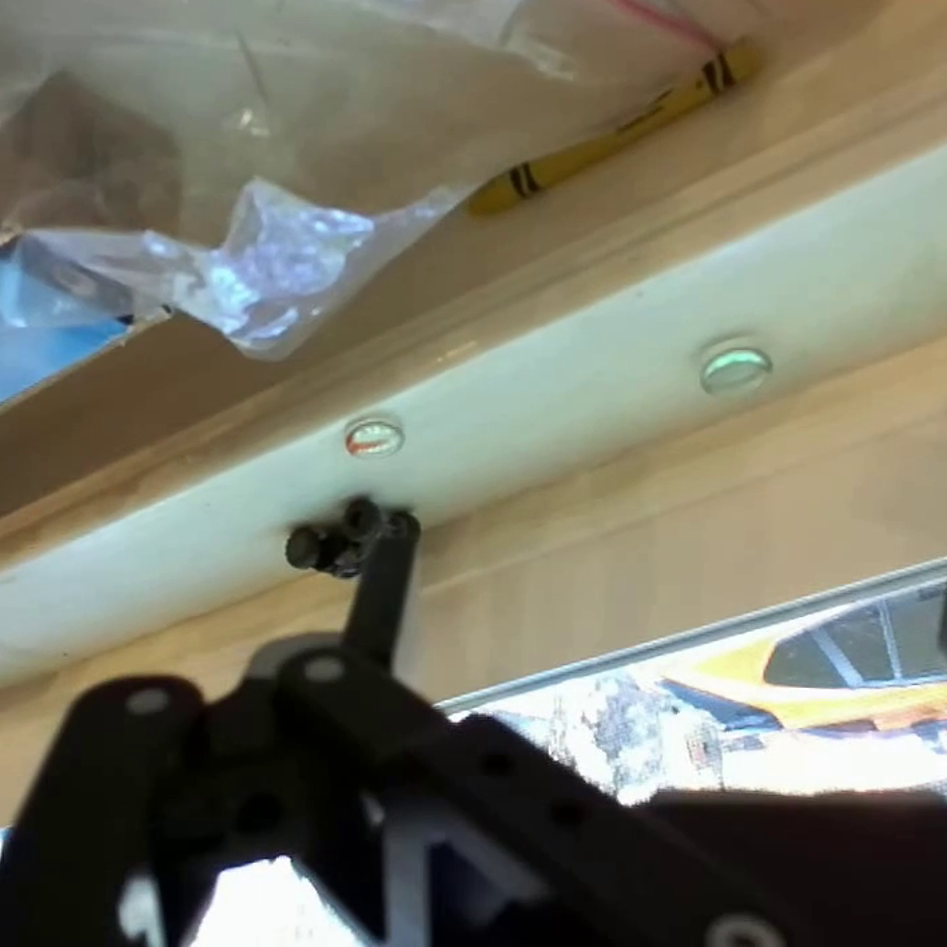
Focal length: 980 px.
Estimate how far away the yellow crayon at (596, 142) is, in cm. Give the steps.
Physical size: about 9.0 cm
Edge pixels: (470, 214), (757, 52)
Size in the image = sqrt((757 - 470)^2 + (214 - 52)^2) = 330 px
Depth = focal length * physical size / size in the image = 980 * 9.0 / 330 = 26.7 cm
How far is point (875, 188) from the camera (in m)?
0.208
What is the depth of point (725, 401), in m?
0.280
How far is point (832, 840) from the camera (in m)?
0.090
